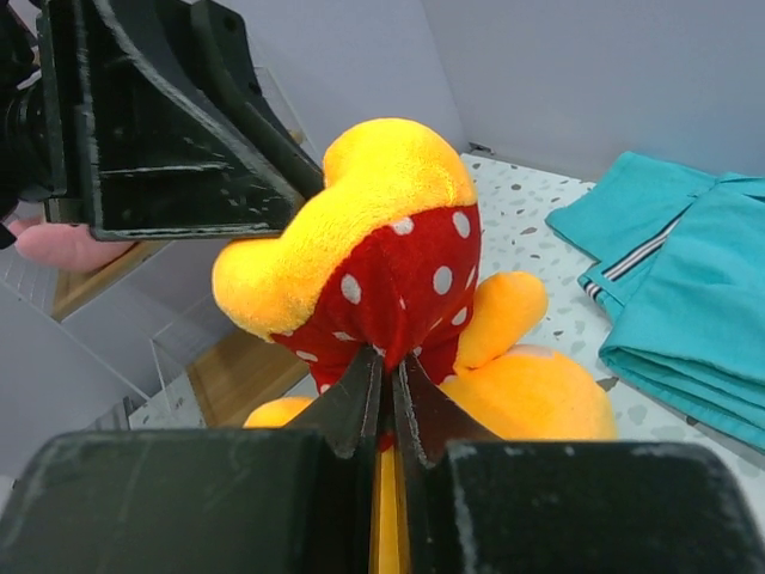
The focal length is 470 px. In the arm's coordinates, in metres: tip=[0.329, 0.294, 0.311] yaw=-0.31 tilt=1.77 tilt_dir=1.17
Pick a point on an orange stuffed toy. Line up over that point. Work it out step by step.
Orange stuffed toy: at (373, 266)
Going straight down, the gripper lands at: (387, 350)
Gap right in the image ≈ 0.011 m (measured parallel to the ground, though from here the point appears left of the landing spot)
Gap up in the image ≈ -0.005 m (measured parallel to the ground, though from here the point appears above the landing spot)
Image right, in the arm's axes = (cos(yaw), sin(yaw)) = (cos(-0.31), sin(-0.31)) = (0.952, -0.305)
Image up, in the arm's axes = (-sin(yaw), cos(yaw)) = (0.305, 0.952)
Move = gap right · image right + gap up · image up = 0.011 · (0.952, -0.305) + (-0.005) · (0.305, 0.952) = (0.009, -0.008) m
Goal = tip + move = (0.329, 0.294) + (0.009, -0.008) = (0.338, 0.286) m
Distance to move = √(0.009² + (-0.008)²) = 0.012 m
Lined up to begin with (within 0.02 m)? 0.012 < 0.02, so yes
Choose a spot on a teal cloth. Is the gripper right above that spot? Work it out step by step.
Teal cloth: at (684, 307)
Going straight down, the gripper lands at: (387, 350)
Gap right in the image ≈ 0.173 m
Gap up in the image ≈ 0.204 m
Image right, in the arm's axes = (cos(yaw), sin(yaw)) = (cos(-0.31), sin(-0.31)) = (0.952, -0.305)
Image up, in the arm's axes = (-sin(yaw), cos(yaw)) = (0.305, 0.952)
Move = gap right · image right + gap up · image up = 0.173 · (0.952, -0.305) + 0.204 · (0.305, 0.952) = (0.227, 0.141) m
Goal = tip + move = (0.329, 0.294) + (0.227, 0.141) = (0.556, 0.435) m
Distance to move = √(0.227² + 0.141²) = 0.267 m
Lined up (within 0.02 m)? 0.267 ≥ 0.02, so no
